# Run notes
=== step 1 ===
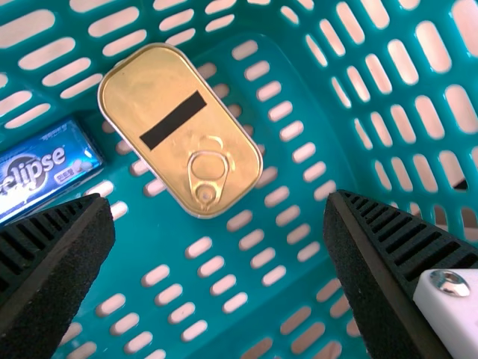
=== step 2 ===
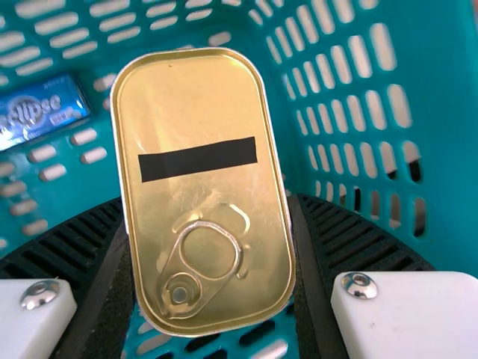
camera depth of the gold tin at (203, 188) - 10.6cm
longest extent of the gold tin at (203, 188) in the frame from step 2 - 10.2cm
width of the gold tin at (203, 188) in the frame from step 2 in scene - 5.8cm
